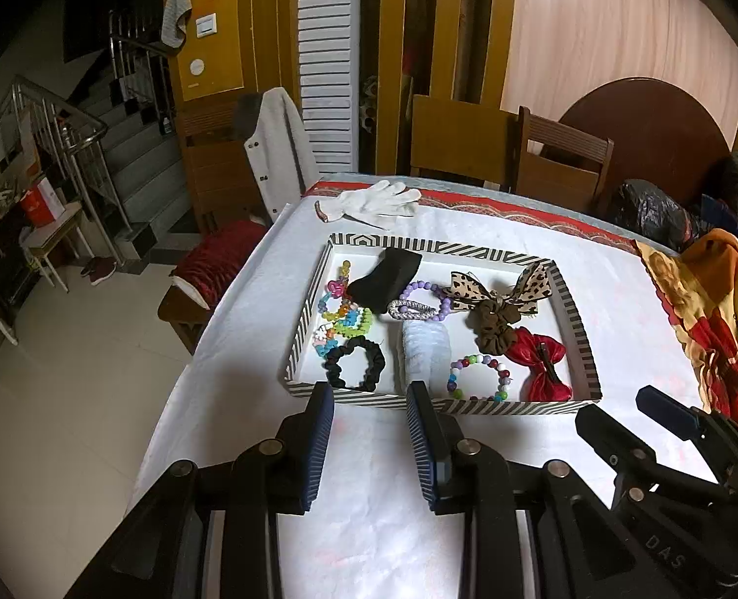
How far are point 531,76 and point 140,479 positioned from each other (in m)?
1.436

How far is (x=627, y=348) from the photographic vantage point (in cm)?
32.1

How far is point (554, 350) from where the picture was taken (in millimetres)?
302

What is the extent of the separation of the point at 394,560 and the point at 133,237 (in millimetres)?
2215

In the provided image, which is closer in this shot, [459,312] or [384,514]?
[384,514]

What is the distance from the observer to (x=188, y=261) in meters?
0.919

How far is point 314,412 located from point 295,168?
977 millimetres

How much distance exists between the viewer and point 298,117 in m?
0.829

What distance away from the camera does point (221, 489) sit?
0.207 feet

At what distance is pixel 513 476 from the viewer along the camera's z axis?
0.220 feet

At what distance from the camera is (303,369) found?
30.4cm

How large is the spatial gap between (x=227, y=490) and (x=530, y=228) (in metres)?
0.595

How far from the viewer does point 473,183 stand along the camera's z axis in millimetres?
1025

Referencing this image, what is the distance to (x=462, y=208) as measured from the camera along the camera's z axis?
537 mm

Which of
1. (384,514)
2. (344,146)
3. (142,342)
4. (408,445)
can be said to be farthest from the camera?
(142,342)

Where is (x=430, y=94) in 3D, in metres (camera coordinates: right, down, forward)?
(0.202, -0.693, 0.829)

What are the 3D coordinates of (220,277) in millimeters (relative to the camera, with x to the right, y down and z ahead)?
(-466, -74, 866)

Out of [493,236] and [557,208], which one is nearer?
[493,236]

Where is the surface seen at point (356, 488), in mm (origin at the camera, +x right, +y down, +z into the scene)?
(-11, 163, 224)

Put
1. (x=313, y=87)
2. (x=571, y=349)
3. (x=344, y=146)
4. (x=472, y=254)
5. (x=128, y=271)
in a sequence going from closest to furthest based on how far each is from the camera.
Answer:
(x=571, y=349) → (x=472, y=254) → (x=313, y=87) → (x=344, y=146) → (x=128, y=271)

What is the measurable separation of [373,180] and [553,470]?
0.623 meters

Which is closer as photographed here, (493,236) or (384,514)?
(384,514)

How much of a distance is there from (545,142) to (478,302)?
800 mm
